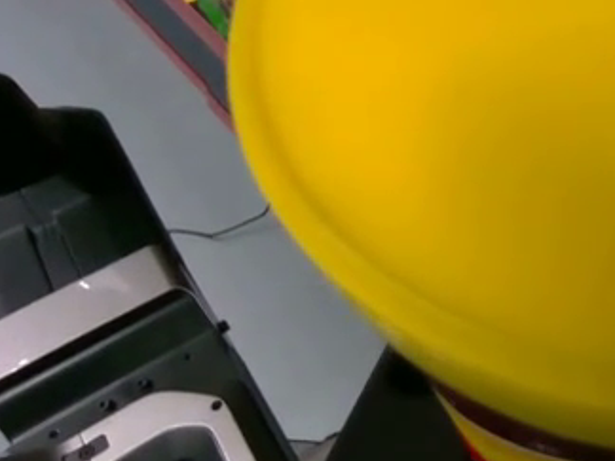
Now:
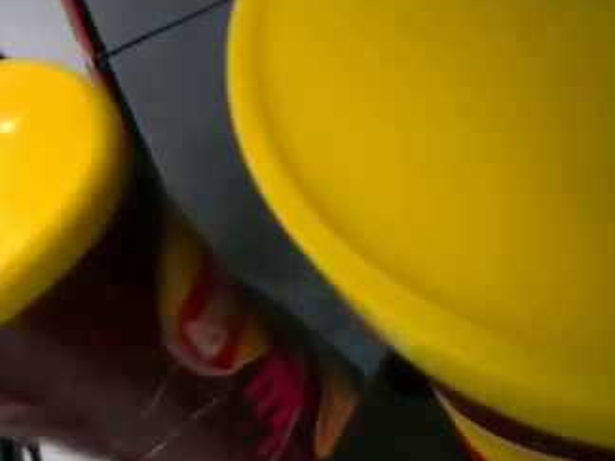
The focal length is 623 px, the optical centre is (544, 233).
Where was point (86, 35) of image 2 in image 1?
out of view
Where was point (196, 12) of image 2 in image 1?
out of view
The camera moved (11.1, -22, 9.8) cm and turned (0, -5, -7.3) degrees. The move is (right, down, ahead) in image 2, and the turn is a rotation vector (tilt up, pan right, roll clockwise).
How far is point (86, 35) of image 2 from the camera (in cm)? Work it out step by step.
Same point in image 1: out of view, so can't triangulate
Depth by eye ~ 47.6 cm
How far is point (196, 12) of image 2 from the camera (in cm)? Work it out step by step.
Same point in image 1: out of view, so can't triangulate
Depth by eye ~ 47.9 cm
